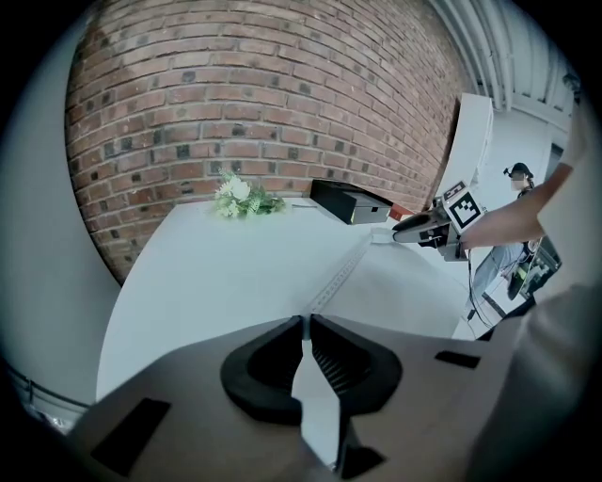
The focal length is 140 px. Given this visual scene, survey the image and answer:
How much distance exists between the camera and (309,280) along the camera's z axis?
0.727 ft

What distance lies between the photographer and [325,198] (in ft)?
1.591

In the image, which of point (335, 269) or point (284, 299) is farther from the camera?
point (335, 269)

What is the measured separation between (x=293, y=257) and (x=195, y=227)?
0.249m

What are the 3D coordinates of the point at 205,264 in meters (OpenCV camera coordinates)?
(-0.162, 0.036, 0.209)

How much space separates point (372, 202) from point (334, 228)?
0.632ft

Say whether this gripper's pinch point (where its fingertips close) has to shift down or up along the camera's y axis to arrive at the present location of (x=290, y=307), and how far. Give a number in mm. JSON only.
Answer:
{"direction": "down", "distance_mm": 32}

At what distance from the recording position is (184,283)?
0.170 metres

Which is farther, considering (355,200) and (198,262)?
(355,200)

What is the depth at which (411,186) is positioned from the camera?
845 millimetres

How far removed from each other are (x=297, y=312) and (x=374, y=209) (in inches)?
15.55

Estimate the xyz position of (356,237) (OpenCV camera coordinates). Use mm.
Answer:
(142, -13, 358)

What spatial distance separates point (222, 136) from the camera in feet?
1.113

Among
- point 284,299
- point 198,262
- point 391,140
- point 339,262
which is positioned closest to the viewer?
point 284,299

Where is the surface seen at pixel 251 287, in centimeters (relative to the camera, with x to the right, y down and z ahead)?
(-7.3, 6.5, 19.2)

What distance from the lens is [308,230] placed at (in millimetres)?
351

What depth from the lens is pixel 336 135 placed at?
1.542 feet

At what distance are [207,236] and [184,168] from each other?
284 mm

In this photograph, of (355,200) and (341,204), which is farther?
(341,204)

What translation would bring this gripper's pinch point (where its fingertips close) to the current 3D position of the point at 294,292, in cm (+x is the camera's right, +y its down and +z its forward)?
(-1.9, 1.8, 8.8)

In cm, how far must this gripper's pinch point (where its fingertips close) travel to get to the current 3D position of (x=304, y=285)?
10.2

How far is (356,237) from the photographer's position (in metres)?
0.357

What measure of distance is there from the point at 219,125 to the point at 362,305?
22.43 inches

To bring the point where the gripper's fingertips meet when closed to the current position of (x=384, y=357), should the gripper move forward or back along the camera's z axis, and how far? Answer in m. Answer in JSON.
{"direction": "back", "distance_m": 0.062}

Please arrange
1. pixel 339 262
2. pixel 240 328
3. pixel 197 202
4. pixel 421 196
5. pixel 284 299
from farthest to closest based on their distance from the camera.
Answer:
pixel 421 196 → pixel 197 202 → pixel 339 262 → pixel 284 299 → pixel 240 328

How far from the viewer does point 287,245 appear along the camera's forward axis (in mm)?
288

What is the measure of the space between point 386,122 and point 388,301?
775mm
